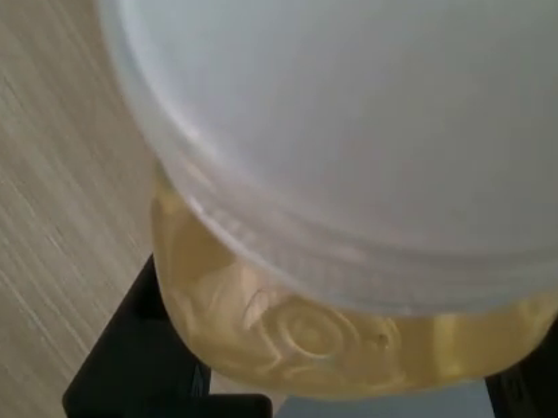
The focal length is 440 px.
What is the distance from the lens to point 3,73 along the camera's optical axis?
328 millimetres

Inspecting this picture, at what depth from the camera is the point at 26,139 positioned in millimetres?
326

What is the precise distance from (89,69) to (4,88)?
0.067 metres

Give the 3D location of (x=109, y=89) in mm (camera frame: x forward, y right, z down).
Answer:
(374, -142, -100)

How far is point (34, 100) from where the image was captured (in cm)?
33.6

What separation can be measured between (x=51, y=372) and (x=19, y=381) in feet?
0.062

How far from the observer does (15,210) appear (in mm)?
311

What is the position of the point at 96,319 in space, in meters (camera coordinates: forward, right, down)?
(0.327, -0.133, 0.081)

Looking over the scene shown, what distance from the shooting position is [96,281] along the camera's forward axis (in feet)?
1.092

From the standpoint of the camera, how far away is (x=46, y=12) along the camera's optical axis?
14.13 inches

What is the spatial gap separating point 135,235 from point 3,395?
0.135 meters

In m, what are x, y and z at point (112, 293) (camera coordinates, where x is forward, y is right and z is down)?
(0.338, -0.125, 0.064)

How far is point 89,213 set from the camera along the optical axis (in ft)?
1.119

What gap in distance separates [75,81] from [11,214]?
120mm

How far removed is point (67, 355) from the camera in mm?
311

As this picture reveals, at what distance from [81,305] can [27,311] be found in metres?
0.034

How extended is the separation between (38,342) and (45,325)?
1.1 cm

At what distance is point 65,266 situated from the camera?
322 millimetres

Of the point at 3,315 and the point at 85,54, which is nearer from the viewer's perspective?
the point at 3,315
